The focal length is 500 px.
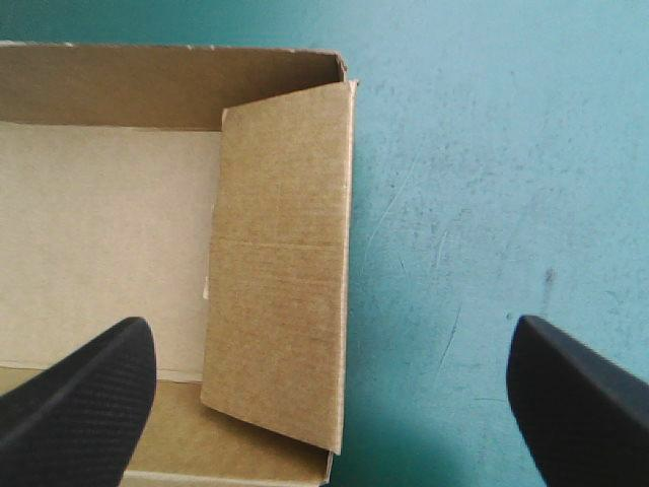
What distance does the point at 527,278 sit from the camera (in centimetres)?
33.5

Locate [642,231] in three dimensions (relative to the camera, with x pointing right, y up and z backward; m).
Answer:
(0.210, -0.008, -0.334)

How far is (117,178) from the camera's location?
36.4 centimetres

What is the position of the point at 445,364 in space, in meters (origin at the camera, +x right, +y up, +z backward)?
(0.080, -0.096, -0.332)

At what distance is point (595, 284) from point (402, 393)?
145 millimetres

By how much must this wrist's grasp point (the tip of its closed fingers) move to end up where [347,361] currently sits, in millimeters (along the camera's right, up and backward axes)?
(15, -63, -215)

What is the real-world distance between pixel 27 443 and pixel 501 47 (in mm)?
372

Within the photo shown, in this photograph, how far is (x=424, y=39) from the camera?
0.370m

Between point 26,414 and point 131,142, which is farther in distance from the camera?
point 131,142

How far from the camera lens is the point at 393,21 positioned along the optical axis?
0.375 metres

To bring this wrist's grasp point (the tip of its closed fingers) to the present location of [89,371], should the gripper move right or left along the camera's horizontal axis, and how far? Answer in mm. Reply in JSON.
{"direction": "left", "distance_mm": 44}

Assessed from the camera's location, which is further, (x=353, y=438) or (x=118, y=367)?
(x=353, y=438)

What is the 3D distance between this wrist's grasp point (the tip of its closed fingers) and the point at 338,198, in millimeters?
114

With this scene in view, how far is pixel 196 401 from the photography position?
0.308 metres

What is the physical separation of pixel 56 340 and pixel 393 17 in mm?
334

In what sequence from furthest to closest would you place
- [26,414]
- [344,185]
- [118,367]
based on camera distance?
[344,185] > [118,367] > [26,414]

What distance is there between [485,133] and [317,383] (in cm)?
21.9

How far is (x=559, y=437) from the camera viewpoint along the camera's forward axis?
9.9 centimetres

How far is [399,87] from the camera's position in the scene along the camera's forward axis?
0.365 metres

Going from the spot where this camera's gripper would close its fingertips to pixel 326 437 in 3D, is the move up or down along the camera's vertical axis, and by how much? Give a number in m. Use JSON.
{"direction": "down", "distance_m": 0.062}

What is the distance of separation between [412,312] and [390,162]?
0.106 meters

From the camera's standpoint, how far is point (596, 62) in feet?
1.168

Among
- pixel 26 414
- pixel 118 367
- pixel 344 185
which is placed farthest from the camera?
pixel 344 185

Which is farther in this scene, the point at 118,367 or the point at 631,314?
the point at 631,314

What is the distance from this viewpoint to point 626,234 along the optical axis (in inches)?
13.16

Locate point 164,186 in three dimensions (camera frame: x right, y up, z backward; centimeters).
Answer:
(-11.4, 2.4, -36.1)

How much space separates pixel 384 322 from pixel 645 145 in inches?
8.41
